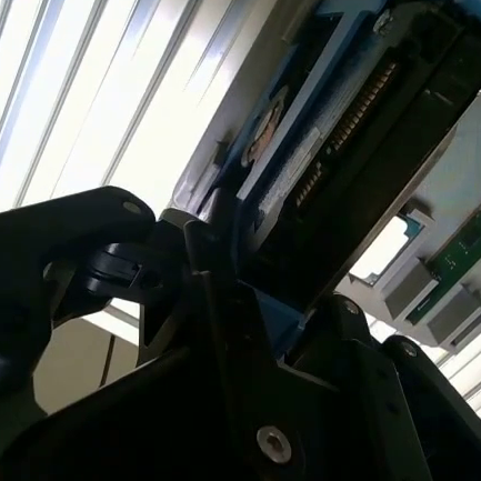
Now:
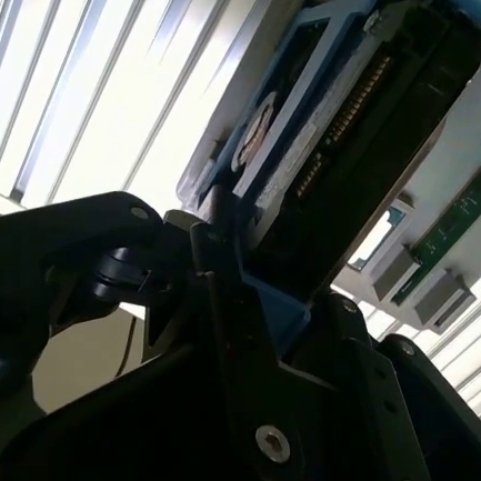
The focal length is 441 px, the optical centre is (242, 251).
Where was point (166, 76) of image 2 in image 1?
[153, 70]
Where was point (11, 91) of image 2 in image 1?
out of view
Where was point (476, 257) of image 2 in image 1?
out of view
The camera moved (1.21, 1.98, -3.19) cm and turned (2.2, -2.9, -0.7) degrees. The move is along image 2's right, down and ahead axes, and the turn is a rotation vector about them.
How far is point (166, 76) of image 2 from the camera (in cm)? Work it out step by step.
In image 1: (153, 70)
Lens distortion: small
Corrected for the turn = (153, 70) rotated by (-2.2, 2.9, 0.7) degrees = (179, 90)
Disparity in y = 90 - 76 = 14 px
Pixels from centre = 90 - 251 = -161 px
Depth = (focal length * move down - pixels from centre * move ahead) / disparity = (441 * 1.98 - (-161) * (-3.19)) / 14 = (873.18 - 513.59) / 14 = 359.59 / 14 = 25.7 cm
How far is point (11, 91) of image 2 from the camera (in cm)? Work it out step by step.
In image 1: out of view, so can't triangulate
Depth by eye ~ 26.7 cm
